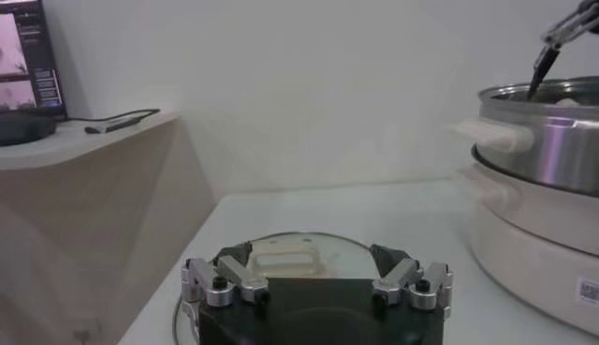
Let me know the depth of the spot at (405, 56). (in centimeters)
61.1 cm

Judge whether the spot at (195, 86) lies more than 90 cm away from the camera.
no

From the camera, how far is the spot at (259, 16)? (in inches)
23.7 in

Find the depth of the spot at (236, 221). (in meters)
0.587 m

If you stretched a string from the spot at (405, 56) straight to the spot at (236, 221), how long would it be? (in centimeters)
46.4 cm

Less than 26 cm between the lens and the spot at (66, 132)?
no

